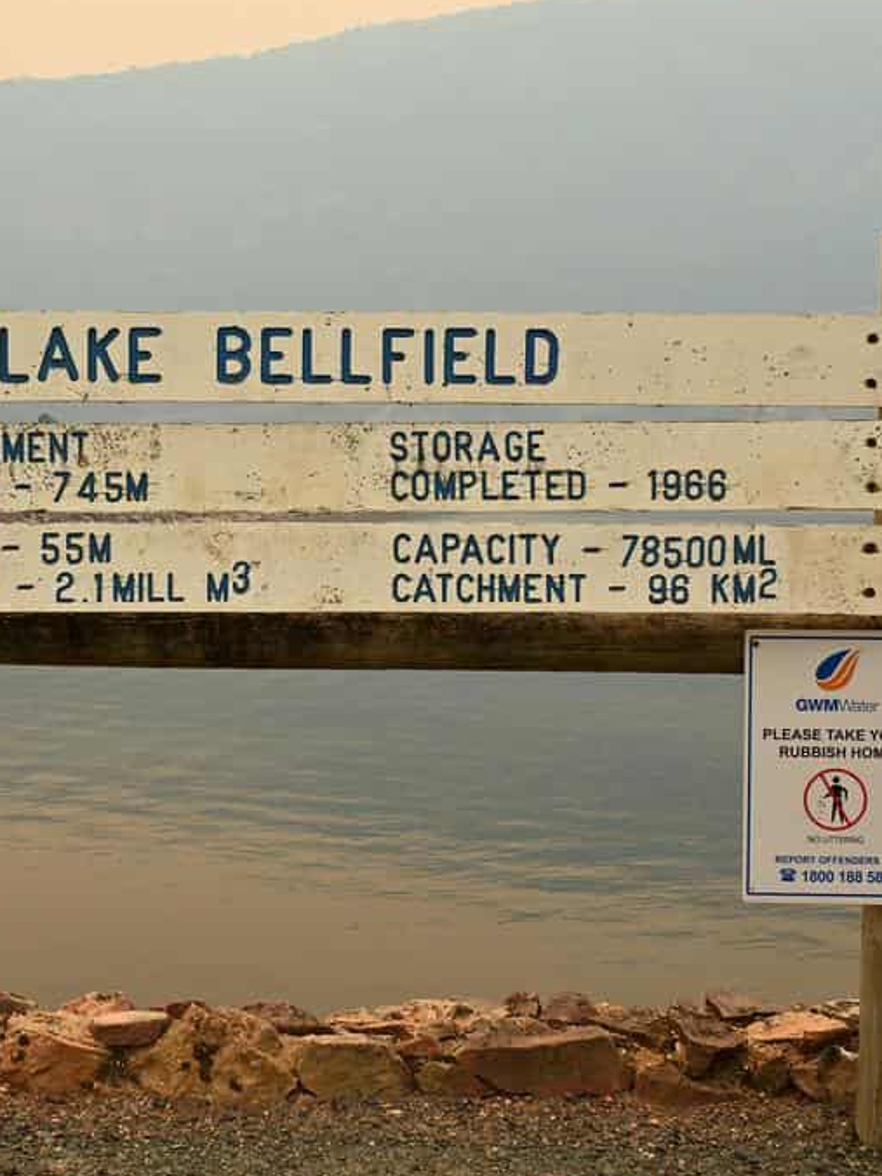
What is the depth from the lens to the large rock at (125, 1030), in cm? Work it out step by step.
Edges: (89, 1030), (171, 1021)
Real size across the line of sight ≈ 36.5 cm
Size in the image = √((171 − 89)² + (1030 − 1021)²) = 82 px
Focal length ≈ 1760 px
Distance = focal length × real size ÷ size in the image = 1760 × 36.5 ÷ 82 = 783.4 cm
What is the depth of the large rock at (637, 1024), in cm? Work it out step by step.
Edges: (597, 1012), (671, 1036)
Real size across the line of sight ≈ 35.5 cm
Size in the image = √((671 − 597)² + (1036 − 1012)²) = 78 px
Distance = focal length × real size ÷ size in the image = 1760 × 35.5 ÷ 78 = 801.0 cm
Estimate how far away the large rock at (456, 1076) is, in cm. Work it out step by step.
Edges: (414, 1083), (487, 1086)
Real size across the line of sight ≈ 31.6 cm
Size in the image = √((487 − 414)² + (1086 − 1083)²) = 73 px
Distance = focal length × real size ÷ size in the image = 1760 × 31.6 ÷ 73 = 761.9 cm
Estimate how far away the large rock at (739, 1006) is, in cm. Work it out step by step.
Edges: (702, 997), (777, 1010)
Real size across the line of sight ≈ 35.6 cm
Size in the image = √((777 − 702)² + (1010 − 997)²) = 76 px
Distance = focal length × real size ÷ size in the image = 1760 × 35.6 ÷ 76 = 824.4 cm
